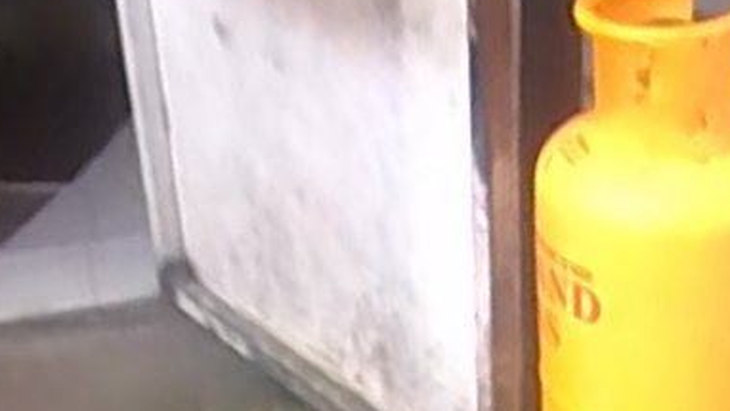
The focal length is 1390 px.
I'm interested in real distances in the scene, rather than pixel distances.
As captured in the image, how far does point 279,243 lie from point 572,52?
738 mm

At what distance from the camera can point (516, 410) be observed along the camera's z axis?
1.984 meters

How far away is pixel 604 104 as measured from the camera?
185.4 cm

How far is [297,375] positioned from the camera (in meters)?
2.583

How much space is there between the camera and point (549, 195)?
1.749 m

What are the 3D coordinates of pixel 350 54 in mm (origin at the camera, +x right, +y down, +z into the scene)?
(-20, -232, 2179)

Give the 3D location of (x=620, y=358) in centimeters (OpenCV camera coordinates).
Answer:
(31.8, 19.1, 171.5)

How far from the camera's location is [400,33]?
2027 millimetres

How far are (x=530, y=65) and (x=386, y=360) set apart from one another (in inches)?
21.70

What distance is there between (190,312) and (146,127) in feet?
1.277

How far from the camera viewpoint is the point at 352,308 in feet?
7.785

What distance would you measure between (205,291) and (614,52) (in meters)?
1.318

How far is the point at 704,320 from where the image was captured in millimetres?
1545

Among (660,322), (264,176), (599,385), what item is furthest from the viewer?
(264,176)

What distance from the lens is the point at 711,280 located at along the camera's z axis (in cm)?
150.1

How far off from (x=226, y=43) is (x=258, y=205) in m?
0.299

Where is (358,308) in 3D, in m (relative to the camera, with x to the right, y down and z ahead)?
(-0.011, 0.174, 2.354)

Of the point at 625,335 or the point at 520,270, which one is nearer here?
the point at 625,335

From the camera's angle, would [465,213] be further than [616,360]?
Yes

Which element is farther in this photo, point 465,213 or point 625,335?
point 465,213

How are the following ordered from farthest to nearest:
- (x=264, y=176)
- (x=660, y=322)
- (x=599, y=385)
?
(x=264, y=176)
(x=599, y=385)
(x=660, y=322)

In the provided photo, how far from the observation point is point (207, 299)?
112.70 inches

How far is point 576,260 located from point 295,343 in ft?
3.187
